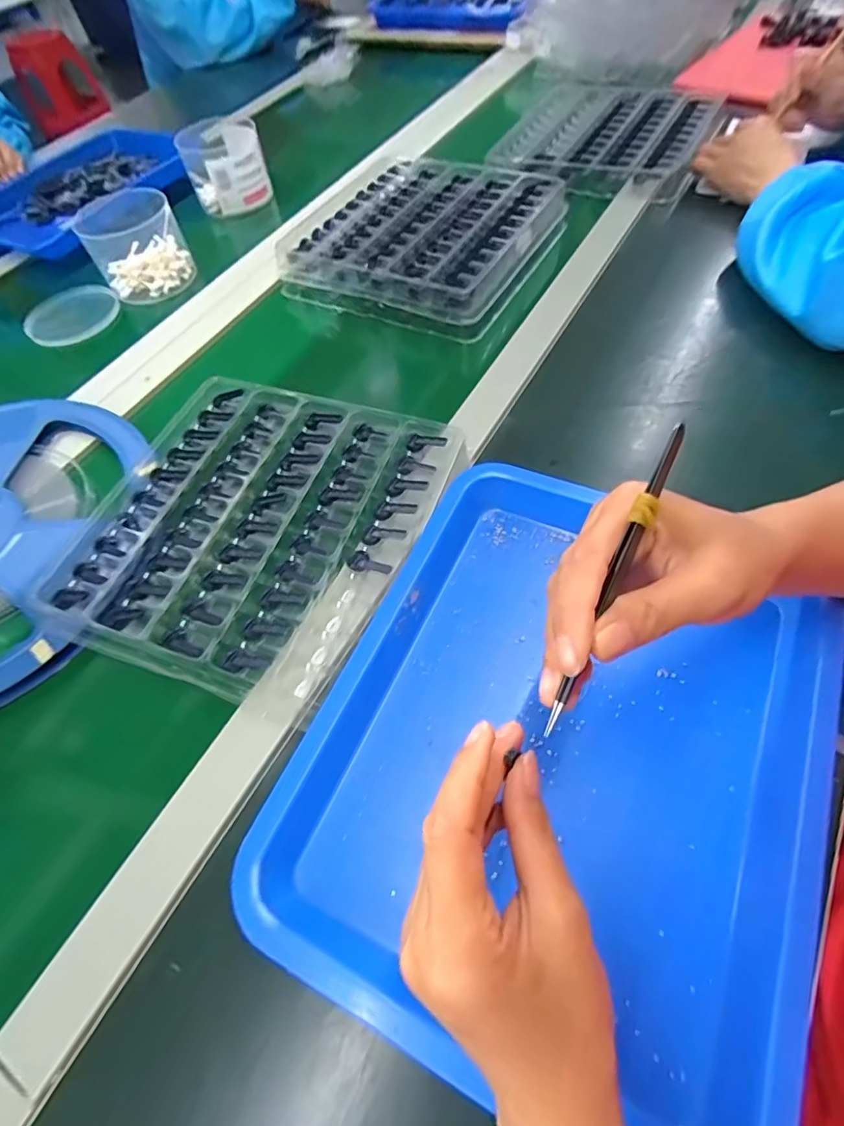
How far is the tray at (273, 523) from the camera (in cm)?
40.4
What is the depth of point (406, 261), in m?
0.584
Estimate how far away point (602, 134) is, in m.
0.711
